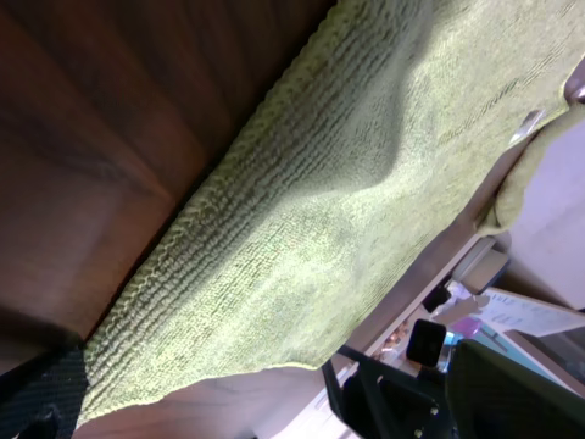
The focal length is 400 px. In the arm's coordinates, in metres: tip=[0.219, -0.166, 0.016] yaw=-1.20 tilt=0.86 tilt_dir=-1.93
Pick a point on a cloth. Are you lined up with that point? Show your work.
Cloth: pixel (368, 146)
Spot straight below the gripper: (184, 278)
Error right in the image ≈ 0.072 m
Error up in the image ≈ 0.004 m
Image right, in the arm's axes = (cos(yaw), sin(yaw)) = (cos(-1.20), sin(-1.20)) = (0.362, -0.932)
Image up, in the arm's axes = (-sin(yaw), cos(yaw)) = (0.932, 0.362)
Move = error right × image right + error up × image up = 0.072 × (0.362, -0.932) + 0.004 × (0.932, 0.362) = (0.030, -0.066) m
New position = tip + move = (0.219, -0.166) + (0.030, -0.066) = (0.249, -0.232) m
Distance to move = √(0.030² + (-0.066)²) = 0.072 m
Lined up (within 0.02 m)? 0.072 ≥ 0.02, so no
